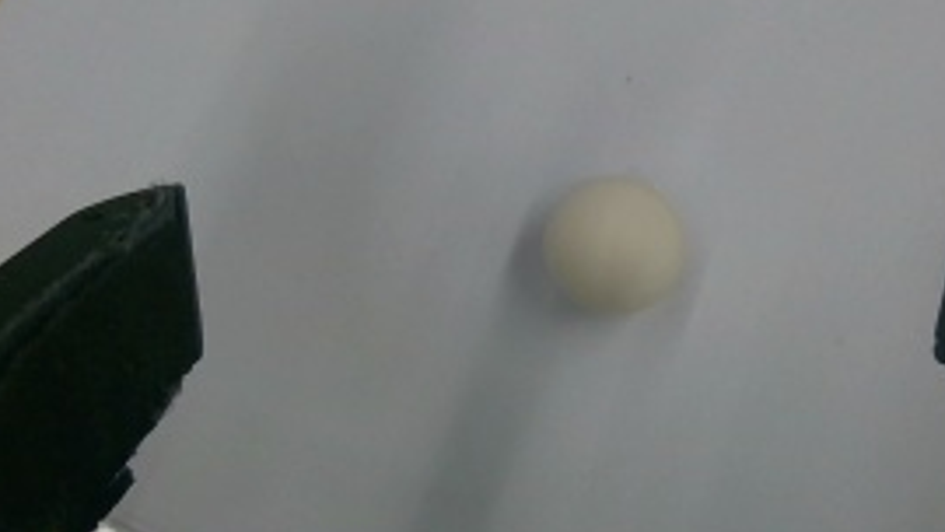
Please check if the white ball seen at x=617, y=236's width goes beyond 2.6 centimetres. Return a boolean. True
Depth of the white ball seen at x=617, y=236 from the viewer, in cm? 20.3 centimetres.
